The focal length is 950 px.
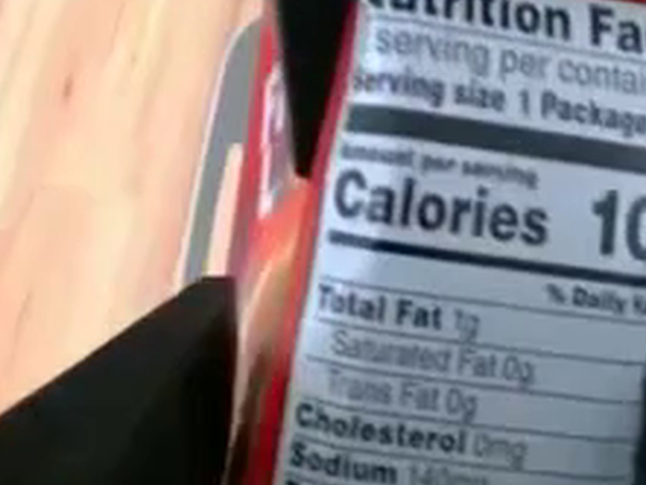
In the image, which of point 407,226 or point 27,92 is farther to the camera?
point 27,92

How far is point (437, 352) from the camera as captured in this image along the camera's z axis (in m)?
0.080

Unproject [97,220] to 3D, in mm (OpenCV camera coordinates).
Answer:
(-85, -9, 359)

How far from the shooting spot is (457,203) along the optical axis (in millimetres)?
80

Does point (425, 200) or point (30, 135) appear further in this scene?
point (30, 135)

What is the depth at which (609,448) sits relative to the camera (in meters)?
0.082

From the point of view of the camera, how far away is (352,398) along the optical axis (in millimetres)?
81

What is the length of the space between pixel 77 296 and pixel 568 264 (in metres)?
0.291

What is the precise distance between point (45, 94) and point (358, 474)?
33.7 centimetres

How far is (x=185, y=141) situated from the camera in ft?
1.193

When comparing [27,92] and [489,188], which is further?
[27,92]

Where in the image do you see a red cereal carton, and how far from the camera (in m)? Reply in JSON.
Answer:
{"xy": [495, 214], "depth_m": 0.080}

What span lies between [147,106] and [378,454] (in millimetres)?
310

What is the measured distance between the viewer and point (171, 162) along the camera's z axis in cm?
36.2

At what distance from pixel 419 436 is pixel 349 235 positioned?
0.059ft

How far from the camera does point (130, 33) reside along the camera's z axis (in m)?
0.389

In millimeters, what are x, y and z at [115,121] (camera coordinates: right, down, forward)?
(-83, -49, 374)

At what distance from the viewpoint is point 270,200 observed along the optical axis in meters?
0.101
